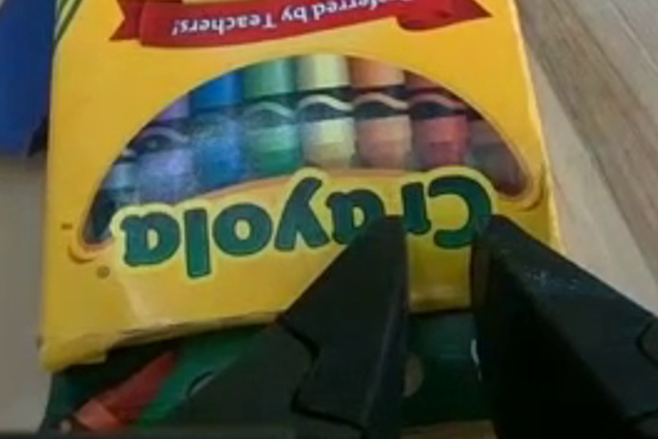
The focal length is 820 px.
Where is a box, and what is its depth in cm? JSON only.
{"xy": [290, 101], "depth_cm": 10.5}
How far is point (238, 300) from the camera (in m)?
0.094
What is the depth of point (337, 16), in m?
0.111
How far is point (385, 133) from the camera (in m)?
0.102
